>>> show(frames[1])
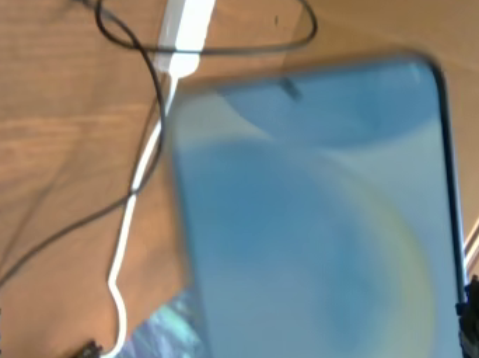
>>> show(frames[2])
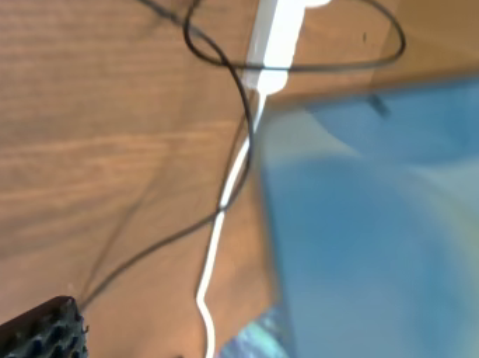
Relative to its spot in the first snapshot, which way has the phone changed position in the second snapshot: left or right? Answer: right
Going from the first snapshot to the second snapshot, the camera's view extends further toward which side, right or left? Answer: left
